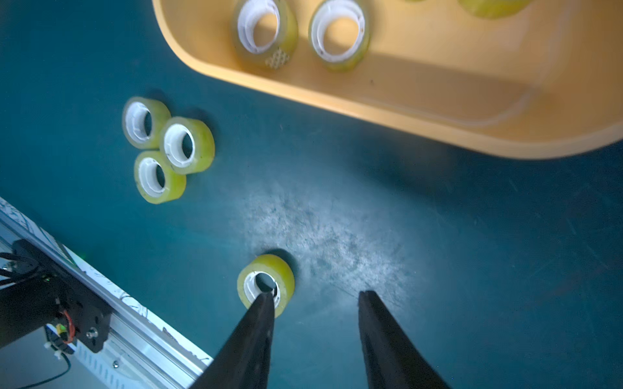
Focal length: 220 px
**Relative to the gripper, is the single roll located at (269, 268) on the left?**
Yes.

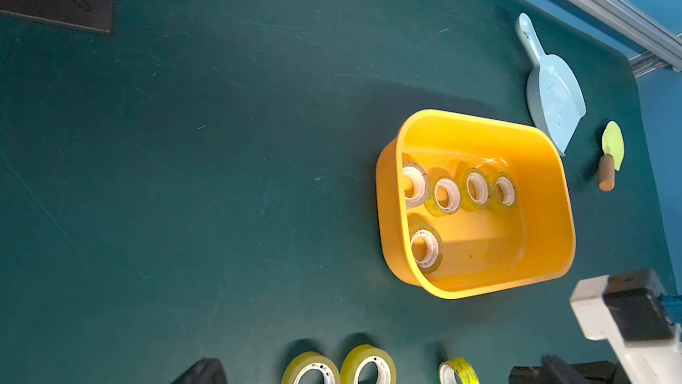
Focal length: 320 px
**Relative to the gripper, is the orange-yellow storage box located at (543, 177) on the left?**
No.

